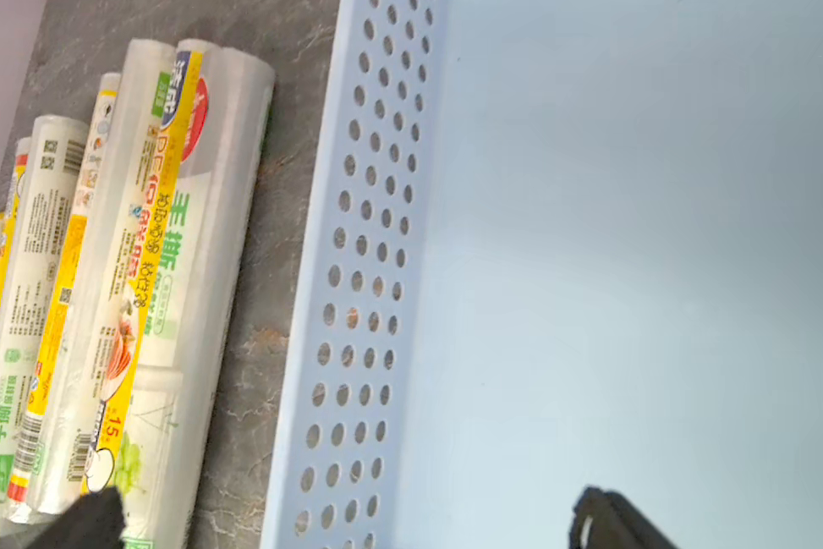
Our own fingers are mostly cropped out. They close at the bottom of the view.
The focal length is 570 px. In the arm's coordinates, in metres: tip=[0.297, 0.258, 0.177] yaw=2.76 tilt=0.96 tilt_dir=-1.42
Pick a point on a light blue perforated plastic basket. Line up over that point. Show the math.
Light blue perforated plastic basket: at (652, 271)
Where the gripper would land: (588, 465)
Gap right in the picture ≈ 0.032 m
Gap up in the picture ≈ 0.067 m
Picture right, in the arm's axes = (cos(yaw), sin(yaw)) = (cos(2.76), sin(2.76)) = (-0.928, 0.372)
Picture up, in the arm's axes = (-sin(yaw), cos(yaw)) = (-0.372, -0.928)
Move = gap right × picture right + gap up × picture up = 0.032 × (-0.928, 0.372) + 0.067 × (-0.372, -0.928) = (-0.055, -0.050) m
Goal = tip + move = (0.297, 0.258) + (-0.055, -0.050) = (0.242, 0.208) m
Distance to move = √((-0.055)² + (-0.050)²) = 0.074 m
Lined up already (within 0.02 m)? 0.074 ≥ 0.02, so no
